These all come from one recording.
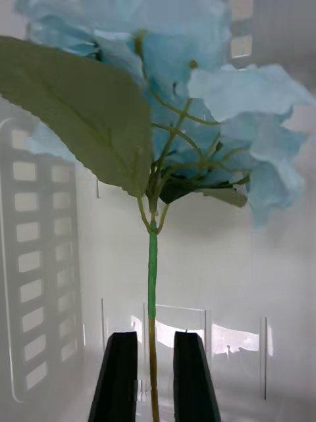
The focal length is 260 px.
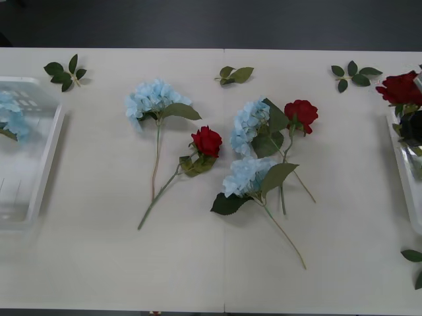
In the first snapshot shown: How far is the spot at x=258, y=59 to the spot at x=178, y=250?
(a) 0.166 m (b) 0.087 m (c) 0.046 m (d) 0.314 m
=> a
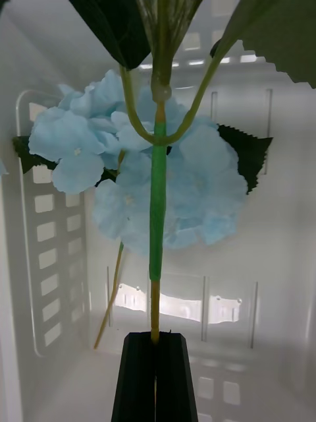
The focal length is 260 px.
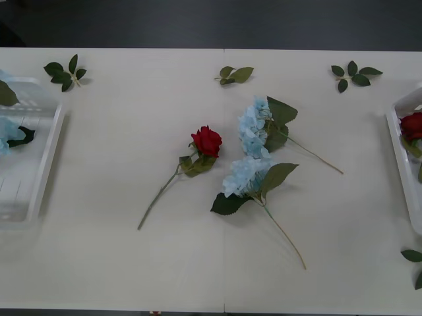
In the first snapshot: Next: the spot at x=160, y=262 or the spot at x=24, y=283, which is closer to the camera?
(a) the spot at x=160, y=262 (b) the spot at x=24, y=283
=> b
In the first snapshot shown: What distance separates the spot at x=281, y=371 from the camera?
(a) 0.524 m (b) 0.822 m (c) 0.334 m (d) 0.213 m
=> d
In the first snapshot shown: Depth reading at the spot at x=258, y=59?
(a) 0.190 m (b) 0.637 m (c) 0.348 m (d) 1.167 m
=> a
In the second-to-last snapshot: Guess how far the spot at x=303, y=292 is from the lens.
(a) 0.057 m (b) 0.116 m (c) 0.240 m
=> c
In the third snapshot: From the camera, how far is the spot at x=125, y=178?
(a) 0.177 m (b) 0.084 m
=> a
